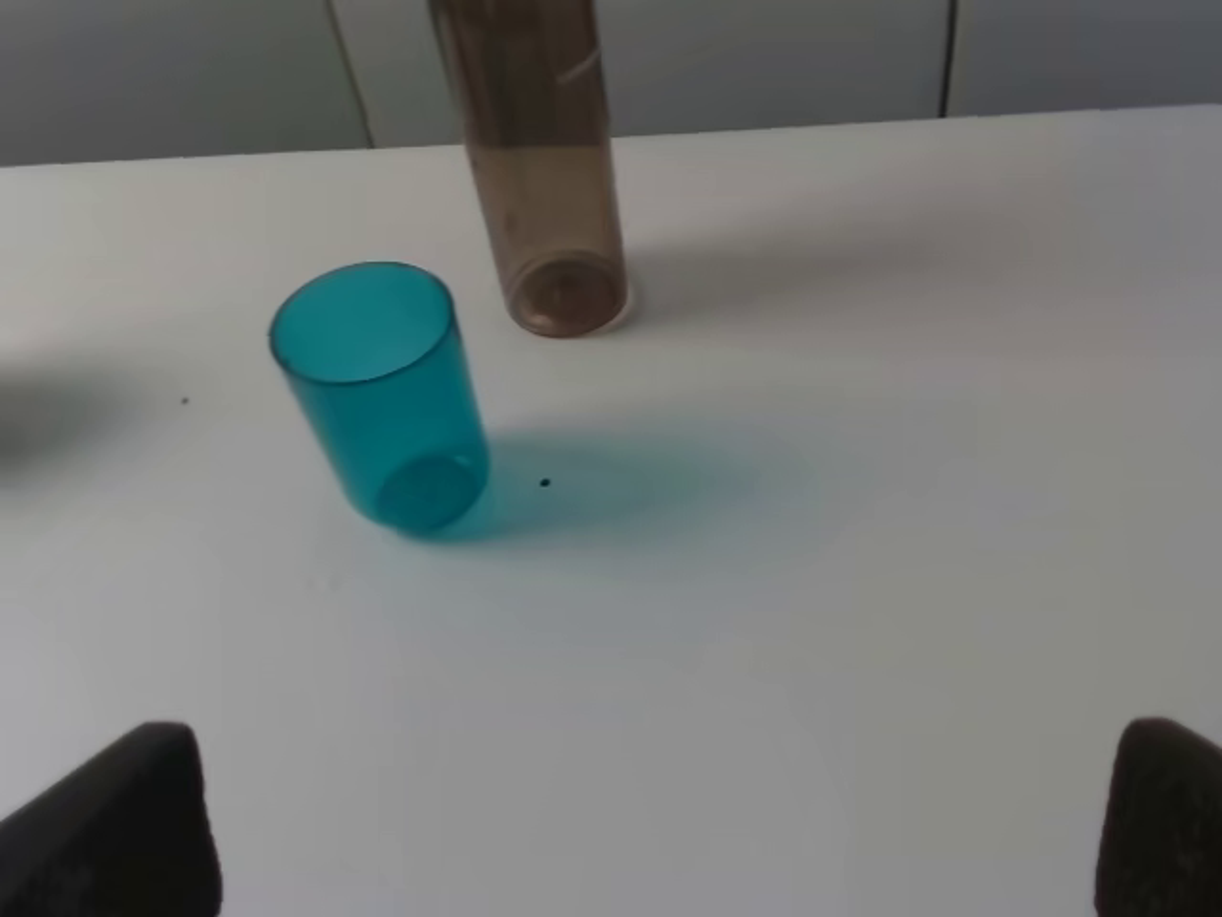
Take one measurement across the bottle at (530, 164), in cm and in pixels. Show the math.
Real span ≈ 5.9 cm
Edge pixels: (473, 172), (610, 155)
Apparent span = sqrt((610 - 473)^2 + (172 - 155)^2) = 138 px
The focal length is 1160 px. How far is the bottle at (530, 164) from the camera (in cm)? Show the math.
Depth = focal length * real span / apparent span = 1160 * 5.9 / 138 = 49.6 cm
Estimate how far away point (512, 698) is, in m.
0.417
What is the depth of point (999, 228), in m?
0.581
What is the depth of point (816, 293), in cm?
55.9
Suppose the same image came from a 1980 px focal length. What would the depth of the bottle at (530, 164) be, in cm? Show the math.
Depth = focal length * real span / apparent span = 1980 * 5.9 / 138 = 84.7 cm
